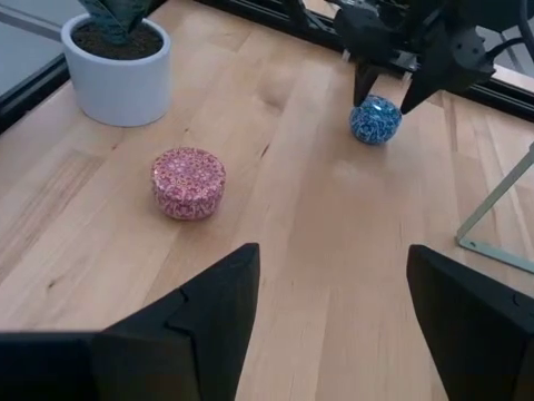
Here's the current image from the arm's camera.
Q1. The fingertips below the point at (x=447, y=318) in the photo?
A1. no

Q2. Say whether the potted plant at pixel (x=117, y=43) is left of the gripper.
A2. yes

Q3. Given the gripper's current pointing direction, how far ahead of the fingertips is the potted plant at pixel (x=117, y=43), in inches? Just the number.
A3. 10.8

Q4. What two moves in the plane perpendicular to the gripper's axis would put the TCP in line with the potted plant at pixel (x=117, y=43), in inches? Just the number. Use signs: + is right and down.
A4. -7.4, -2.9

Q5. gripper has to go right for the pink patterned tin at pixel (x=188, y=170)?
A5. no

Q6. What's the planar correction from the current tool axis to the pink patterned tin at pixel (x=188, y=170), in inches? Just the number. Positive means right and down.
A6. -4.3, 1.2

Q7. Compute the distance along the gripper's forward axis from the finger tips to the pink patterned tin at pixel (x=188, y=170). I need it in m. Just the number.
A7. 0.201

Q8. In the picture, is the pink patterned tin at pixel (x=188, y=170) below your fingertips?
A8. no

